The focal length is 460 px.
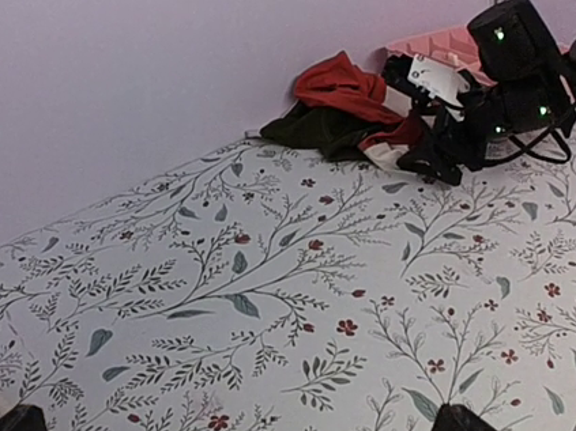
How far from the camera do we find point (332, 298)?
0.395 metres

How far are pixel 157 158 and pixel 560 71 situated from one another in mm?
462

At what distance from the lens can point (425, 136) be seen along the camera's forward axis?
0.474 meters

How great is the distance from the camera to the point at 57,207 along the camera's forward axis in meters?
0.501

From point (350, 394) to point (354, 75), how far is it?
0.463 meters

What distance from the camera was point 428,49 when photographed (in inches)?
28.87

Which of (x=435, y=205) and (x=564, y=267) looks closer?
(x=564, y=267)

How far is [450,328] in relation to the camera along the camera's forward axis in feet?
1.177

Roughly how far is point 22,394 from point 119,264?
167mm

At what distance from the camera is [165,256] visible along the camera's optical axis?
448mm

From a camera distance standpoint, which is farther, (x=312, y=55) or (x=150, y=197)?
(x=312, y=55)

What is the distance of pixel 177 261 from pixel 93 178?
170 millimetres

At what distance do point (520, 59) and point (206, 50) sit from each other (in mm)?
357

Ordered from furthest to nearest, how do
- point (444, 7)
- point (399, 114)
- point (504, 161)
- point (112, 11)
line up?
1. point (444, 7)
2. point (399, 114)
3. point (504, 161)
4. point (112, 11)

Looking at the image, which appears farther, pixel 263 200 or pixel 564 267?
pixel 263 200

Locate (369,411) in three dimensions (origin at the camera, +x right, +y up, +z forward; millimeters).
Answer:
(60, -138, 307)

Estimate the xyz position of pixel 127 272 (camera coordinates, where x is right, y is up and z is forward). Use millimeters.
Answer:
(-156, -57, 431)

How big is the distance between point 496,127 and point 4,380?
0.516 meters

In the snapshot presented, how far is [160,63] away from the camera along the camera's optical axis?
0.503m

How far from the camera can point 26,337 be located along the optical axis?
14.39 inches

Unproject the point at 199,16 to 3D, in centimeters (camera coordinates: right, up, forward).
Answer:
(-10.1, 23.5, 50.7)

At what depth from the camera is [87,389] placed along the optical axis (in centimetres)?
32.6

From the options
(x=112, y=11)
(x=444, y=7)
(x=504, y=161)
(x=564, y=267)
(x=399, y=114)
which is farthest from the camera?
(x=444, y=7)
